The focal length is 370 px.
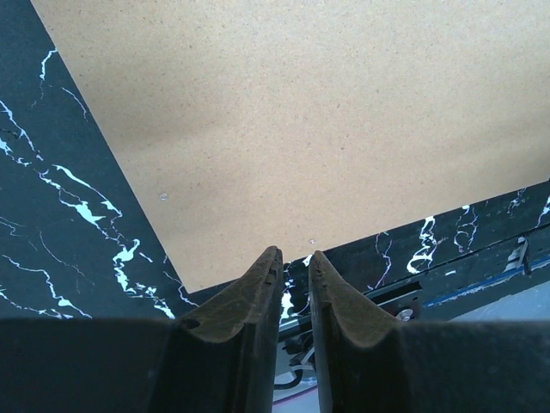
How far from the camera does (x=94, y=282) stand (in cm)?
24.5

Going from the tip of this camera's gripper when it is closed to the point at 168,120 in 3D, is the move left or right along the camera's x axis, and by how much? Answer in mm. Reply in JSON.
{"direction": "left", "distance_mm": 59}

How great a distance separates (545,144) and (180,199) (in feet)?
0.879

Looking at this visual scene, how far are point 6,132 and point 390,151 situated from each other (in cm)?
20.2

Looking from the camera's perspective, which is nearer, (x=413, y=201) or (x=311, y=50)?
(x=311, y=50)

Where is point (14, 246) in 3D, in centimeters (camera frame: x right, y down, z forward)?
(-14.3, 2.2, 21.2)

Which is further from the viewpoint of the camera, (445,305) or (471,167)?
(445,305)

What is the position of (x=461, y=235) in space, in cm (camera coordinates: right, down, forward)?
(16.8, 2.6, 32.3)

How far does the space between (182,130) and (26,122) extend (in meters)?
0.067

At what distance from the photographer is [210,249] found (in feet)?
0.813

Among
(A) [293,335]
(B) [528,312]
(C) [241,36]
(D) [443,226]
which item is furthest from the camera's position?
(B) [528,312]

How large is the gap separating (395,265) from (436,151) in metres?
0.124

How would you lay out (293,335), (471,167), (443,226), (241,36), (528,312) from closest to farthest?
(241,36), (471,167), (443,226), (293,335), (528,312)

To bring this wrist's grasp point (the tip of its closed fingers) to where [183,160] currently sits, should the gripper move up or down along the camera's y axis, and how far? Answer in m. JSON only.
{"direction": "up", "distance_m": 0.043}

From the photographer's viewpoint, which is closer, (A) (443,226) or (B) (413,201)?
(B) (413,201)

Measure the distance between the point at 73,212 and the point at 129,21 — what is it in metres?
0.107

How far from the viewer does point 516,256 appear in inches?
15.10

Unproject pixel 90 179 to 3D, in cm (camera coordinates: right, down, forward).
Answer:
(-9.4, -1.4, 19.7)

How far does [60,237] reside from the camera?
216 millimetres

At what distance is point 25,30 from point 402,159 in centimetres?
20.6

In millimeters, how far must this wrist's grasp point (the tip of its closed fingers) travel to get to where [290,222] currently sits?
103

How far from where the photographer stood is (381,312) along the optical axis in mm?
83

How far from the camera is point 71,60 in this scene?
15.7cm

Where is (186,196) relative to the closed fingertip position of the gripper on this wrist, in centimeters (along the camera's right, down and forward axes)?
(-5.8, -2.5, 6.7)

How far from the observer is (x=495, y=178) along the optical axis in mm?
279

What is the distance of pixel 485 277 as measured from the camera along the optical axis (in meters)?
0.394

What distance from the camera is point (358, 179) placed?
0.242 metres
